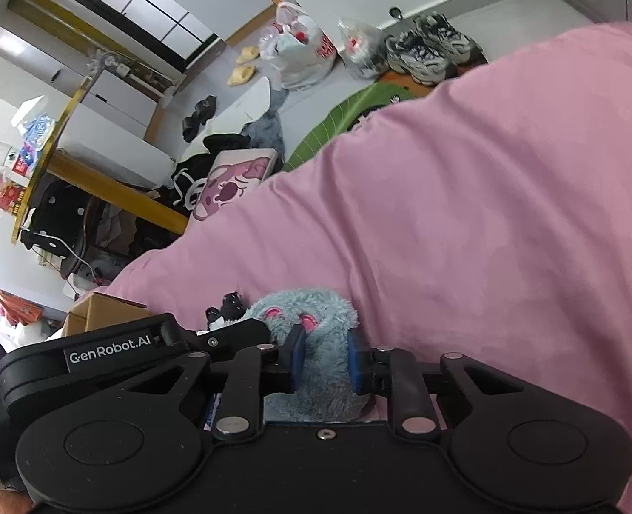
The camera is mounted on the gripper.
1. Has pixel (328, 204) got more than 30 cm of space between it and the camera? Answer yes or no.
No
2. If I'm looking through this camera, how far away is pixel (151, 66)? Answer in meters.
2.234 m
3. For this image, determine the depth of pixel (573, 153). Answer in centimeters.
12.4 cm
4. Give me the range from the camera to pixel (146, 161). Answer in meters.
1.475 m
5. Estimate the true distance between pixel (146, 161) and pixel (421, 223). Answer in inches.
66.7 in
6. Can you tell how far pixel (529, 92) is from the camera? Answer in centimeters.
15.0 cm
